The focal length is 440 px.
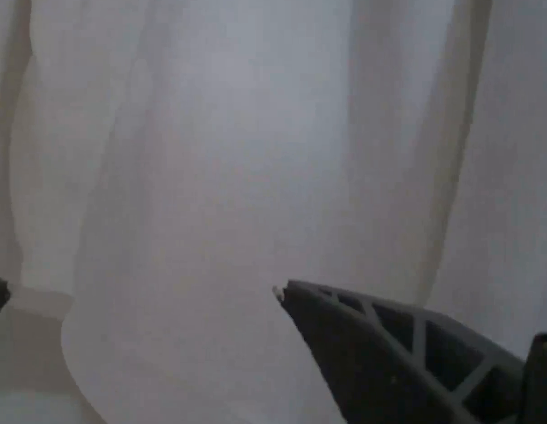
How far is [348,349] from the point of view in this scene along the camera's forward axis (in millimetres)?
97

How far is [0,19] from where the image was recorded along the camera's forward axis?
363 millimetres

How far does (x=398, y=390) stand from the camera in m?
0.082

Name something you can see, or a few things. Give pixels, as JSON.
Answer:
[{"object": "hoodie", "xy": [269, 33]}]

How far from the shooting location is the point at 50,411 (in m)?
0.454

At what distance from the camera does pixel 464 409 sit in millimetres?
71
